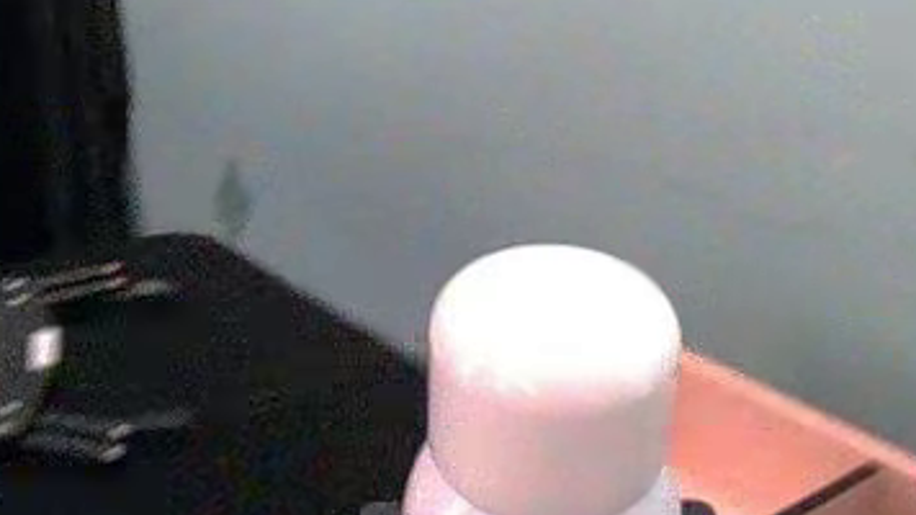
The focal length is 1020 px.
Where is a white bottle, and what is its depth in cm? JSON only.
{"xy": [539, 495], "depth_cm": 12.5}
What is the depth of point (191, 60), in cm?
89.8
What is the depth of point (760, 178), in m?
0.464
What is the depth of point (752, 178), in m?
0.467
